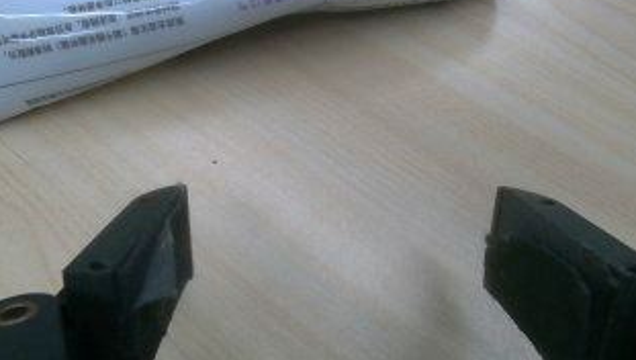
Question: Is it the spot at pixel x=1, y=50 or the spot at pixel x=592, y=131 that's closer to the camera?
Answer: spot at pixel x=1, y=50

Question: What distance is the tube located at x=172, y=13 from the camera at? (in cm) Just the number.
Answer: 12.6

Question: Compute the depth of the spot at pixel x=17, y=172 in camera coordinates. (in cm) Just the number.
Answer: 13.5

Question: Which one's further back, the spot at pixel x=540, y=91 or the spot at pixel x=549, y=320?
Answer: spot at pixel x=540, y=91

Question: depth from camera for the spot at pixel x=405, y=127
(in cm) Just the number.
Answer: 14.8

